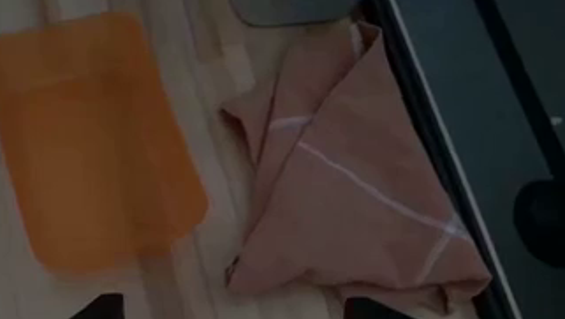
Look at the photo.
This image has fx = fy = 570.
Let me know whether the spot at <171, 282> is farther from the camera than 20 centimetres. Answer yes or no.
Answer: yes
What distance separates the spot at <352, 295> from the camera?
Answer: I'd say 47.4 centimetres.
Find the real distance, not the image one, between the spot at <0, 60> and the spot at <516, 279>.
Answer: Around 143.2 centimetres.
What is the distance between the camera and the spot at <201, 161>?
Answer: Roughly 48.9 centimetres from the viewpoint.
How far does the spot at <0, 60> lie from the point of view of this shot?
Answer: Close to 42.6 centimetres.
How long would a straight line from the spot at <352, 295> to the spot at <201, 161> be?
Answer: They're about 16.8 centimetres apart.
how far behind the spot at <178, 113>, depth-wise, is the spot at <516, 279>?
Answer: The spot at <516, 279> is farther by 104.3 centimetres.
